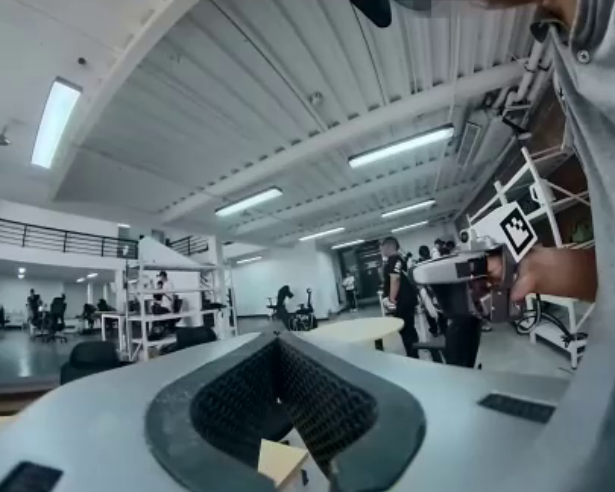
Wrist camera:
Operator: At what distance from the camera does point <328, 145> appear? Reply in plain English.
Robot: Point <328, 145> lies at roughly 2.37 m from the camera.
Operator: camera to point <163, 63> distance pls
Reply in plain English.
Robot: From where the picture was taken, point <163, 63> is about 1.11 m away.
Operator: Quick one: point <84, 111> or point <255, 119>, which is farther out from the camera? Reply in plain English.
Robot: Of point <255, 119> and point <84, 111>, the one sitting further away is point <255, 119>.
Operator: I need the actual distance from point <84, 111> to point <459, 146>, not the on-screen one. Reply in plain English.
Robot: As the crow flies, point <84, 111> to point <459, 146> is 4.66 m.
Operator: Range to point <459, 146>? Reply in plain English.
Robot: The distance from the camera to point <459, 146> is 3.14 m.
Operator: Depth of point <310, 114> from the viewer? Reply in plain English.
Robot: Point <310, 114> appears at a camera distance of 2.06 m.
